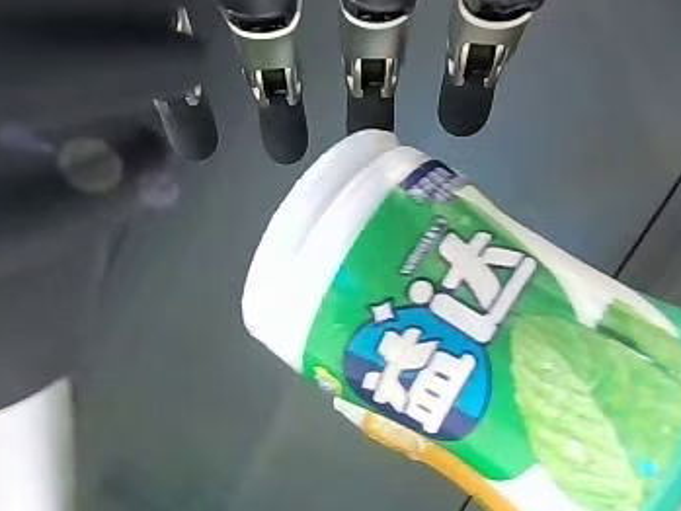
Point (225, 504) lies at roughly 16in from the camera.
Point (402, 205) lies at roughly 4in from the camera.
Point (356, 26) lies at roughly 5in from the camera.
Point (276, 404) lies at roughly 15in from the camera.
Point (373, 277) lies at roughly 4in from the camera.
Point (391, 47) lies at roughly 6in from the camera.
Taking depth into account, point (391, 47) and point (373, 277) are 3in apart.
